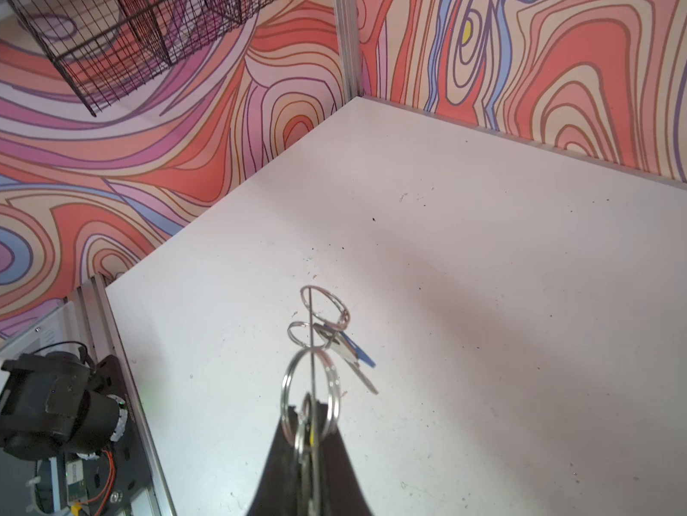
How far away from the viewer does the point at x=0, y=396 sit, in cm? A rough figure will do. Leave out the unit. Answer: 22
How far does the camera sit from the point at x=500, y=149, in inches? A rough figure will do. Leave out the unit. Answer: 22
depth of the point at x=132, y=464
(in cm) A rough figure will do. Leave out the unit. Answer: 32
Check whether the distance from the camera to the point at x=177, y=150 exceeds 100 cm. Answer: nope
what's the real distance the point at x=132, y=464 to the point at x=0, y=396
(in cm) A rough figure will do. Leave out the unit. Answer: 16
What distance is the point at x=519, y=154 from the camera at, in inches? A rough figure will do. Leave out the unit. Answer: 21
